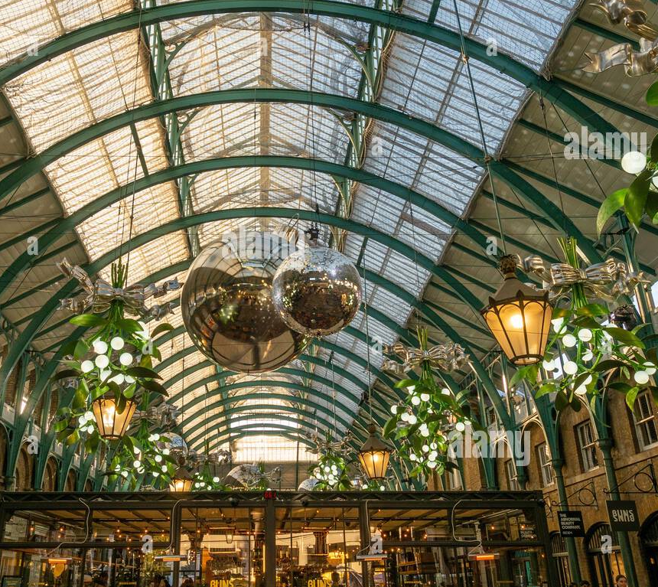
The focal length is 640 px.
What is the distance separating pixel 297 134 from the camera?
2020cm

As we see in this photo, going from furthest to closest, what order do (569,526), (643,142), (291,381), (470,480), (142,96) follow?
(291,381), (470,480), (142,96), (569,526), (643,142)

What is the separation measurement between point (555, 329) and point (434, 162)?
1237 centimetres

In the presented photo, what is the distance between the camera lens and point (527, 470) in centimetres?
2229

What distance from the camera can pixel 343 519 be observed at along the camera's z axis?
13948mm

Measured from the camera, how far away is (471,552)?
1221 cm

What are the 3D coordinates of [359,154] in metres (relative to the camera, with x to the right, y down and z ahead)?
(0.80, -3.84, 17.85)

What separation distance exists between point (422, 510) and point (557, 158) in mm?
8280

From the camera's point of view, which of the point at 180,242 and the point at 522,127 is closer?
the point at 522,127

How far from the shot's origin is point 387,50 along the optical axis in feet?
50.2

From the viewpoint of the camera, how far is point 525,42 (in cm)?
1294

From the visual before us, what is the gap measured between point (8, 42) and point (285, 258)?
38.2 feet

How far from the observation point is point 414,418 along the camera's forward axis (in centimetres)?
1166

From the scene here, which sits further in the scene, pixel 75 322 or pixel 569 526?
pixel 569 526

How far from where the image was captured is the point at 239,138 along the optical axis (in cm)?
2046

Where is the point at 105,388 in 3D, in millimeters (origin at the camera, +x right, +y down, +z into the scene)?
(-2532, 1076, 7072)

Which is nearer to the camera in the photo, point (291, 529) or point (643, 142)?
point (643, 142)

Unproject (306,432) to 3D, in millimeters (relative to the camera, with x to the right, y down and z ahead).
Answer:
(-1730, 10143, 47035)

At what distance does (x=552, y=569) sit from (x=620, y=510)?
2.07 m

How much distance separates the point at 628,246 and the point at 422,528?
8.86m

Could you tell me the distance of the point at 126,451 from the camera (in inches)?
490

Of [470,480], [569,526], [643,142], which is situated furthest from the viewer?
[470,480]

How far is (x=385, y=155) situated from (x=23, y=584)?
1406 centimetres
